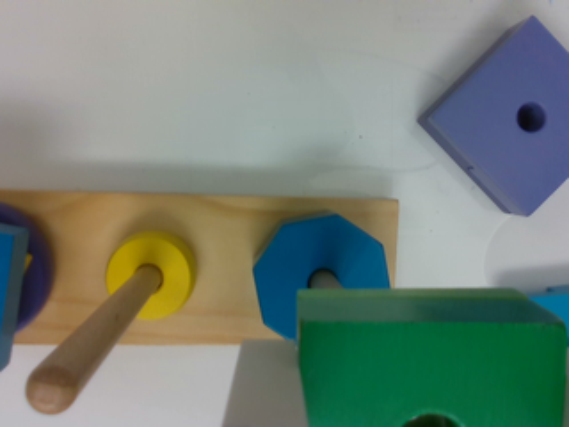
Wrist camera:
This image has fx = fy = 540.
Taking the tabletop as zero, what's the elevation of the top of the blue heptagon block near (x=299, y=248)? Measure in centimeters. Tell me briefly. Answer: Its top is 4.9 cm up.
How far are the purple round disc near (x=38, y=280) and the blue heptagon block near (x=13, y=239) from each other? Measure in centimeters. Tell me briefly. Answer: It comes to 5.0 cm.
